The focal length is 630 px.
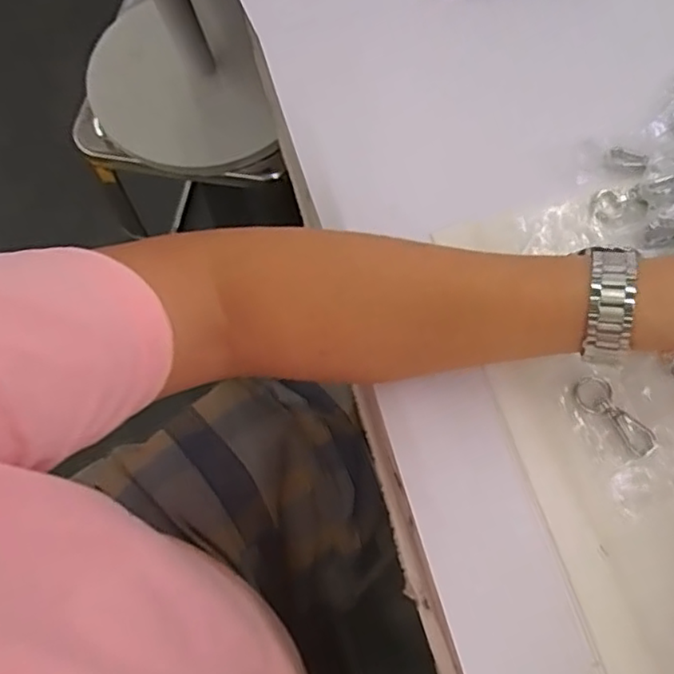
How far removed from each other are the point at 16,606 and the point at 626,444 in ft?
0.987

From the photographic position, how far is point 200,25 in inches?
34.83

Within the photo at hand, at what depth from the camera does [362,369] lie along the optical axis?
0.356 meters

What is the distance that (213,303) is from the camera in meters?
0.342

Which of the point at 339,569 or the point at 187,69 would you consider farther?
the point at 187,69

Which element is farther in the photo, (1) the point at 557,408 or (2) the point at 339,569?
(2) the point at 339,569

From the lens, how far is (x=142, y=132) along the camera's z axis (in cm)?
82.9

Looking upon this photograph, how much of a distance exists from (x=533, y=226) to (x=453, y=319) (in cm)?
13.0

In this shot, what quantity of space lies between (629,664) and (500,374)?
0.550 ft

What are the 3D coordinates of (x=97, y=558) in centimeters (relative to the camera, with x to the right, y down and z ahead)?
(-9.0, 8.6, 26.5)

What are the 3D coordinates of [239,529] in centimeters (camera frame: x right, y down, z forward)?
(-6.8, 14.1, 48.5)

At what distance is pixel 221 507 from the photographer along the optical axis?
483 millimetres

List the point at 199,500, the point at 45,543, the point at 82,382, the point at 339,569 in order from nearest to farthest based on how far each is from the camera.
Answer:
the point at 45,543
the point at 82,382
the point at 199,500
the point at 339,569

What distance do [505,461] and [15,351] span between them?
252 millimetres

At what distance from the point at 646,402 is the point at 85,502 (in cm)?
29.9

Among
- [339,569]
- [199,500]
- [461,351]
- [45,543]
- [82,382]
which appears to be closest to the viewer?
[45,543]

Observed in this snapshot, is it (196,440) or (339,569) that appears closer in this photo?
(196,440)

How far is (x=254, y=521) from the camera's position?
0.491 meters

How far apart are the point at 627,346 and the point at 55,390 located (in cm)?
25.0

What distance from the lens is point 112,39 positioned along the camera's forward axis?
859 millimetres

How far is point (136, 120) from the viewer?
83.4 cm

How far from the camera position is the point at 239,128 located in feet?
2.658

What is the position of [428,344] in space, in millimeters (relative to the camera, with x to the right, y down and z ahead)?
(50, 4, 333)
